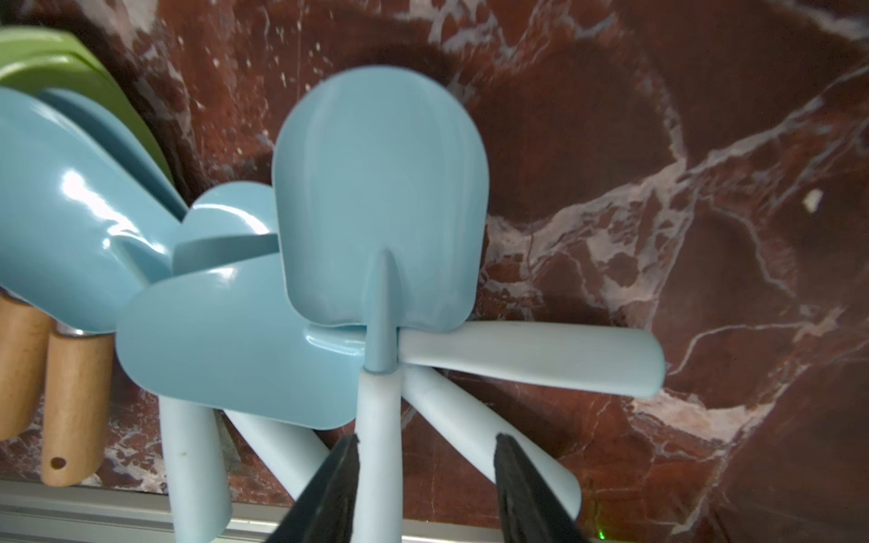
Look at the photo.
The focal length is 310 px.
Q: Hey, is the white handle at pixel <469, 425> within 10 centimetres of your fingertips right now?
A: yes
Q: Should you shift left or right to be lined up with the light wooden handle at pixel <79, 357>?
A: left
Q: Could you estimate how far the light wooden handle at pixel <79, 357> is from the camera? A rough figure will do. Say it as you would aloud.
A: fifteen centimetres
